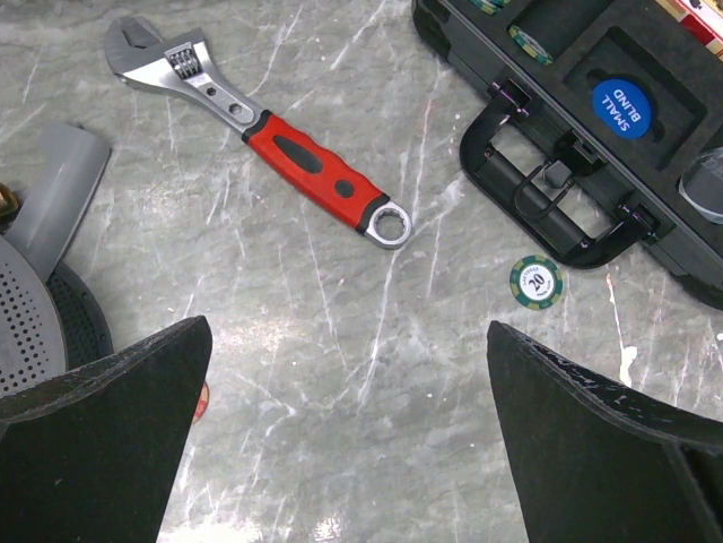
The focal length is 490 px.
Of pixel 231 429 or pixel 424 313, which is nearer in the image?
pixel 231 429

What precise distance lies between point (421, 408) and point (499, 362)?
21.0cm

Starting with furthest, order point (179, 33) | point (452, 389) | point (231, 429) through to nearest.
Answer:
point (179, 33) > point (452, 389) > point (231, 429)

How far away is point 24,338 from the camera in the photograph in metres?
0.249

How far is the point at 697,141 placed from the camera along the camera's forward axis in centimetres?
33.2

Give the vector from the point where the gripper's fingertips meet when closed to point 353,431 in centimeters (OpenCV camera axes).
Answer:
(-0.1, 8.8, 17.5)

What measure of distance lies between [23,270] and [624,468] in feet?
0.938

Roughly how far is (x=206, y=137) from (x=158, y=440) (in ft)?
0.912

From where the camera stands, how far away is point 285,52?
36.7cm

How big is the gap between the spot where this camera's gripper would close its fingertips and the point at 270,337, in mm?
190

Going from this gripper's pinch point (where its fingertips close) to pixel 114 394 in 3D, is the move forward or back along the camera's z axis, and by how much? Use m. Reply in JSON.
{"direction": "back", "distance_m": 0.055}

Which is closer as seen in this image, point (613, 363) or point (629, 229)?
point (629, 229)

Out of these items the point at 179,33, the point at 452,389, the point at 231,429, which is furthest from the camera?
the point at 179,33

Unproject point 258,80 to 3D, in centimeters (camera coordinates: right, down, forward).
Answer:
(-7.6, -14.1, 36.1)

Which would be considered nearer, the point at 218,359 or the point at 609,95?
the point at 218,359

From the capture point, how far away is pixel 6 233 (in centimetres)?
30.1

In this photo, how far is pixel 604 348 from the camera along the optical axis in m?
0.355

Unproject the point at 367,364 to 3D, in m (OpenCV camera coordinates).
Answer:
(0.004, 0.064, 0.333)

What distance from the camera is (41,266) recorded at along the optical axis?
30.7cm

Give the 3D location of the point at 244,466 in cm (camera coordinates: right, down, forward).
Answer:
(-7.5, 12.6, 31.3)

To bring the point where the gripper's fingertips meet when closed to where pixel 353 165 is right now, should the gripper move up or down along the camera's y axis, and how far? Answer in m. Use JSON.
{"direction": "up", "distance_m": 0.096}

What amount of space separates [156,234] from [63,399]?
268 mm

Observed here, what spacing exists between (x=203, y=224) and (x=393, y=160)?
144mm

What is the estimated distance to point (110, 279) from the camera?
324mm

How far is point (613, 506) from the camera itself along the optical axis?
0.237 ft

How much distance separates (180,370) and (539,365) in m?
0.088

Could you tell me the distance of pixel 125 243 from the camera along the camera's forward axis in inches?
12.95
